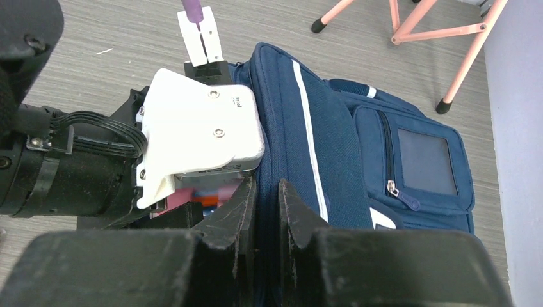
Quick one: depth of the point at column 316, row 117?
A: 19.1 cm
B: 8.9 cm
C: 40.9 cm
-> A
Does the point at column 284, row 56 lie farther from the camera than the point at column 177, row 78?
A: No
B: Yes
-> B
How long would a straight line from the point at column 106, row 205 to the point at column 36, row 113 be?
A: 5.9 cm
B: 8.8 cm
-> A
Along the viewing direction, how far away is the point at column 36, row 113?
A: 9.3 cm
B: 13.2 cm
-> B
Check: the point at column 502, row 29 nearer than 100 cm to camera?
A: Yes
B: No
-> A
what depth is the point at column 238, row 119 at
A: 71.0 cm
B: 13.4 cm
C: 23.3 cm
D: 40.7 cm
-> B
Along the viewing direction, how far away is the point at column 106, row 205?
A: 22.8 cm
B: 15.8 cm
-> B
